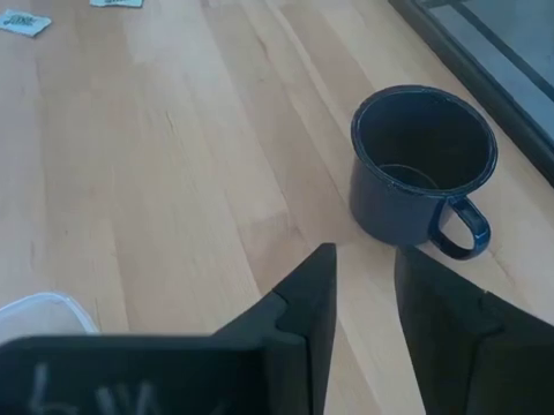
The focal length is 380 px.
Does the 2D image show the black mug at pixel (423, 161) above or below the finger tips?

In the 2D image, the black mug at pixel (423, 161) is above the finger tips.

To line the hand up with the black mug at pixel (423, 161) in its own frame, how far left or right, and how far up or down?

3 inches right, 1 inch down.

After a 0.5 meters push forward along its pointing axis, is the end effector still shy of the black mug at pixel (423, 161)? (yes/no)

no

